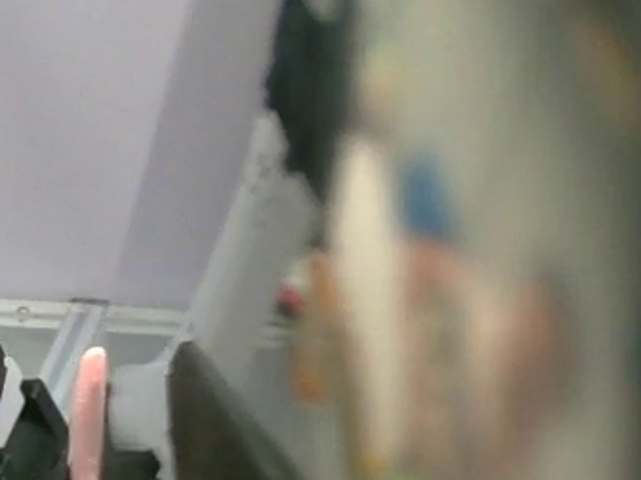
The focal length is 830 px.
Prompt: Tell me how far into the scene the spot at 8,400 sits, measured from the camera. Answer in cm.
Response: 39.4 cm from the camera.

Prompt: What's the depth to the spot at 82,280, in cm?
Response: I'd estimate 72.2 cm.

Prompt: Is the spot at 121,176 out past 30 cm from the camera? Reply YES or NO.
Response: YES

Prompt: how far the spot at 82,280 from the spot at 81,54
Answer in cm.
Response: Straight line: 21.2 cm.

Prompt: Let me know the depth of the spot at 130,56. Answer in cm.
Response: Approximately 60.5 cm.

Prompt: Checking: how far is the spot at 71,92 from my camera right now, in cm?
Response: Around 62.3 cm.

